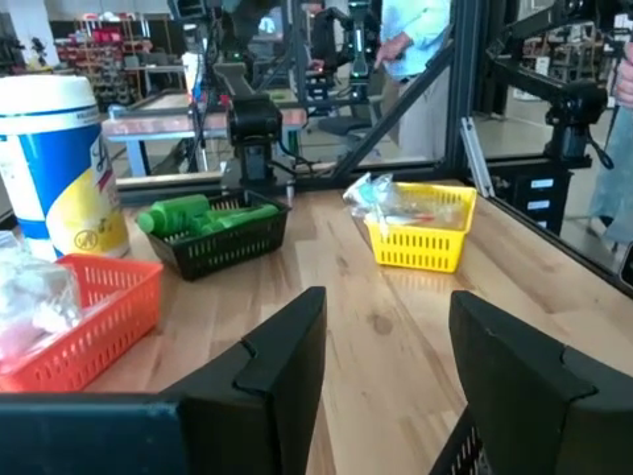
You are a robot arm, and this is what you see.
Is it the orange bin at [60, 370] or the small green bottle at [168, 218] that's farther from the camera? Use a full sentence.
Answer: Of the orange bin at [60, 370] and the small green bottle at [168, 218], the one sitting further away is the small green bottle.
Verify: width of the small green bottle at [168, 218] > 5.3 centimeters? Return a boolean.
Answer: False
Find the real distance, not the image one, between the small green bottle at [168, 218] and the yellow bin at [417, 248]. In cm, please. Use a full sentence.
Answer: Taking depth into account, the small green bottle at [168, 218] and the yellow bin at [417, 248] are 27.6 centimeters apart.
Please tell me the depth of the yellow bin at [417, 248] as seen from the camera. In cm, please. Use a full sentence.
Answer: The depth of the yellow bin at [417, 248] is 46.5 centimeters.
